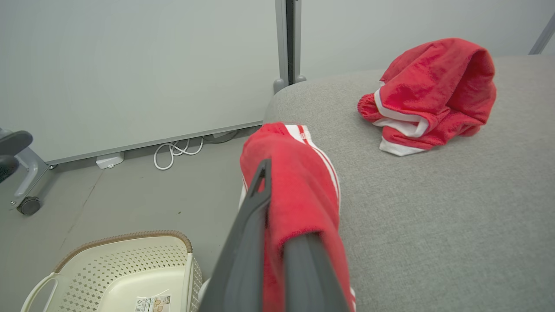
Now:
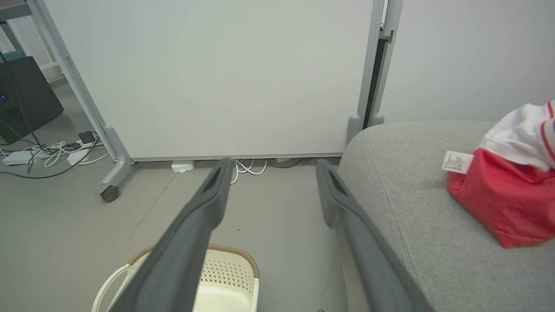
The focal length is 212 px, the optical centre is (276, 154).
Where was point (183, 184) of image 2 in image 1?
[113, 179]
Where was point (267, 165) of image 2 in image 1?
[203, 143]
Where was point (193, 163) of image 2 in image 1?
[121, 154]
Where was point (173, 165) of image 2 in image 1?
[98, 161]
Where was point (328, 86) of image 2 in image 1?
[245, 52]
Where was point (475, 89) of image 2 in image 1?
[382, 41]
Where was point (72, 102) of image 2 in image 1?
out of view
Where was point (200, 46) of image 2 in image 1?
[89, 20]
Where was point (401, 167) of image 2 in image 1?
[301, 122]
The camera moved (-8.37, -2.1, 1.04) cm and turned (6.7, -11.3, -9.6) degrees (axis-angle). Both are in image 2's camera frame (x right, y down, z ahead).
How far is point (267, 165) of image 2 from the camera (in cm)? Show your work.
In image 1: (203, 143)
Lens distortion: small
Corrected for the turn = (203, 143) rotated by (-6.7, 11.3, 9.6) degrees = (248, 160)
Disparity in x = 248 - 267 = -19 px
Pixels from centre = 248 - 276 = -28 px
Depth = (focal length * move right - pixels from centre * move ahead) / disparity = (212 * (-8.37) - (-28) * 1.04) / (-19) = (-1774.44 - (-29.12)) / (-19) = -1745.32 / (-19) = 91.9 cm
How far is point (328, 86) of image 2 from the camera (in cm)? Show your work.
In image 1: (245, 52)
Lens distortion: small
Corrected for the turn = (245, 52) rotated by (-6.7, 11.3, 9.6) degrees = (302, 81)
Disparity in x = 302 - 328 = -26 px
Pixels from centre = 302 - 276 = 26 px
Depth = (focal length * move right - pixels from centre * move ahead) / disparity = (212 * (-8.37) - 26 * 1.04) / (-26) = (-1774.44 - 27.04) / (-26) = -1801.48 / (-26) = 69.3 cm
